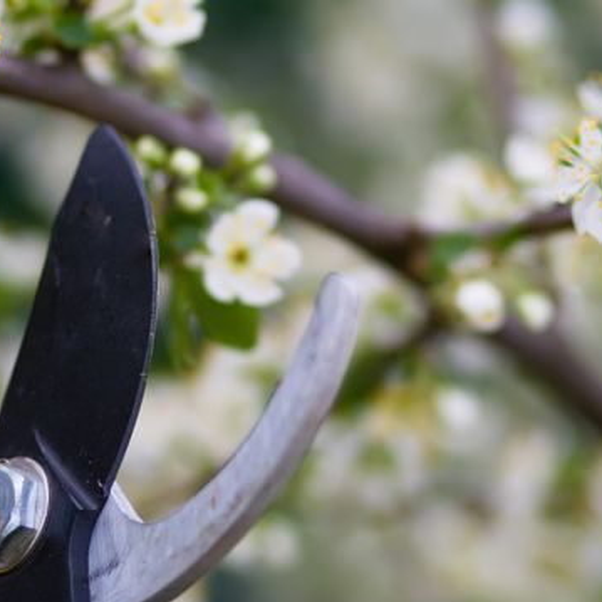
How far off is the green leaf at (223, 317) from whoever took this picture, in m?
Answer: 0.339 metres
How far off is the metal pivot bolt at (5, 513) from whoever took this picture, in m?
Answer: 0.299 metres
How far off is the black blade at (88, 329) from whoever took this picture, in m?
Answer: 0.300 metres
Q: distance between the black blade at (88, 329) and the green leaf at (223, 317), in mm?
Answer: 43 millimetres
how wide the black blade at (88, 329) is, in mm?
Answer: 18 millimetres
